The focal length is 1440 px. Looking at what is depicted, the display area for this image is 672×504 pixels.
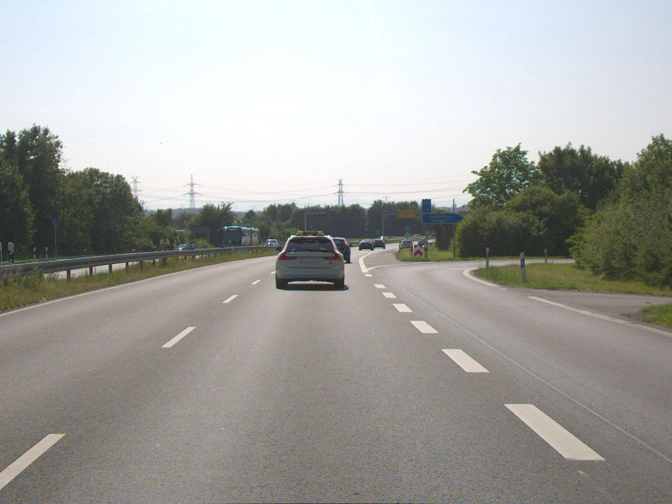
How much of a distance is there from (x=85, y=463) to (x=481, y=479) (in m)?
2.63

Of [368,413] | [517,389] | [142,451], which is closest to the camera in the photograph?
[142,451]

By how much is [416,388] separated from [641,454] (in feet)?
14.2

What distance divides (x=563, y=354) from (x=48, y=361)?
253 inches

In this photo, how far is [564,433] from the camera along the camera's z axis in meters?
11.0

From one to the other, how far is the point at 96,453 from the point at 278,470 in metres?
1.41

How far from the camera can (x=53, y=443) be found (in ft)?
33.5

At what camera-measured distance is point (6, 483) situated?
861cm

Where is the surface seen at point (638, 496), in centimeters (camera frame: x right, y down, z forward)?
(178, 143, 849)

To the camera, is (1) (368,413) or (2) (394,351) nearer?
(1) (368,413)

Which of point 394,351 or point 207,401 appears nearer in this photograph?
point 207,401

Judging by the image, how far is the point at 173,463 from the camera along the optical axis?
9.46m

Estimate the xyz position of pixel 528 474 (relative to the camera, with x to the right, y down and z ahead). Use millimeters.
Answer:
(1200, 1381, 9007)

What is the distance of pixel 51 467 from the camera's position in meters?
9.27

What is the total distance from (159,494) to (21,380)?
21.3 ft

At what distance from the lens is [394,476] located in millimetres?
9029

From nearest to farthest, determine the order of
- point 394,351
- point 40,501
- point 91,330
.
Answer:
point 40,501 → point 394,351 → point 91,330

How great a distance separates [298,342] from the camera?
771 inches

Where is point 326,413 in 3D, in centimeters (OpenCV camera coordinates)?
(-8, 135, 1218)

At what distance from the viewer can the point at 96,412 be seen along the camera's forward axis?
39.5 ft

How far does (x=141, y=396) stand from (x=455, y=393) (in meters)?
2.97

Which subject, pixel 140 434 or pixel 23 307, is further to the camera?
pixel 23 307

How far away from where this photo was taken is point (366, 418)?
11724 mm
